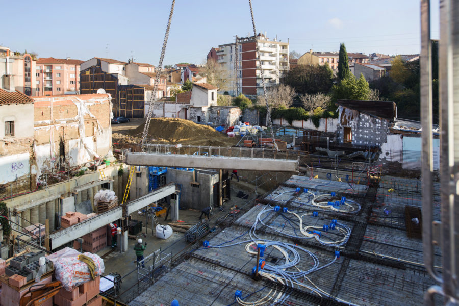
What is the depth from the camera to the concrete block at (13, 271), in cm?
748.4
